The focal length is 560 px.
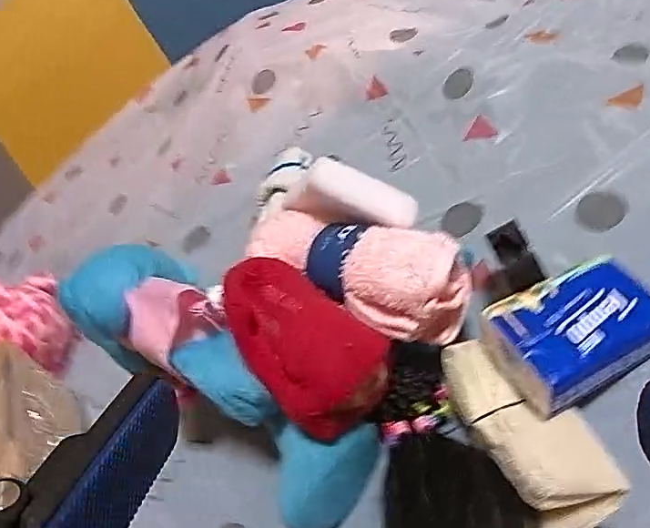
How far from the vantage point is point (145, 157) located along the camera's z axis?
73.2 cm

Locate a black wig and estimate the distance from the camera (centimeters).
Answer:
(456, 522), 19.1 centimeters

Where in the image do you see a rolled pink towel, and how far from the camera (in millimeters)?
(401, 276), 246 millimeters

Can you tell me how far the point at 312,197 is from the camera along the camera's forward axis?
0.286 meters

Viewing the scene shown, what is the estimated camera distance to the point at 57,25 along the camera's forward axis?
90.1 cm

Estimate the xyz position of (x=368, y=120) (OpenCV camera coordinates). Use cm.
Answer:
(3.7, -12.7, 48.6)

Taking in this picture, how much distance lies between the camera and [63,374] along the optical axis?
0.499 m

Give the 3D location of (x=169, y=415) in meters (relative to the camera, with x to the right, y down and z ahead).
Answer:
(-0.033, 0.032, 0.113)

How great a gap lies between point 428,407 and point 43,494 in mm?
197

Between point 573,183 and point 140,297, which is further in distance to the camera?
point 573,183

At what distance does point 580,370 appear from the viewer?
8.00 inches

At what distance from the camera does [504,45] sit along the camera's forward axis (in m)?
0.450

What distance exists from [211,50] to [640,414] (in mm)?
787

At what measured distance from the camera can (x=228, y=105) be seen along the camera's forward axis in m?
0.616

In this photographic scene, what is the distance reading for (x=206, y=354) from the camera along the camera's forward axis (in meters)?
0.252

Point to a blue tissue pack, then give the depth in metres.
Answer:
(583, 330), 0.212 metres

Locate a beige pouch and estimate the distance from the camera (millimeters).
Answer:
(538, 440), 204 millimeters

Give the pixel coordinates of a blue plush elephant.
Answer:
(201, 358)

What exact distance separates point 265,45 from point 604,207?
0.473 metres

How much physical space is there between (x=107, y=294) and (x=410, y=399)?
0.521 ft

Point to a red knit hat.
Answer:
[301, 349]

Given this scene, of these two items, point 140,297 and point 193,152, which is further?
point 193,152

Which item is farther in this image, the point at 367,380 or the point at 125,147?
the point at 125,147
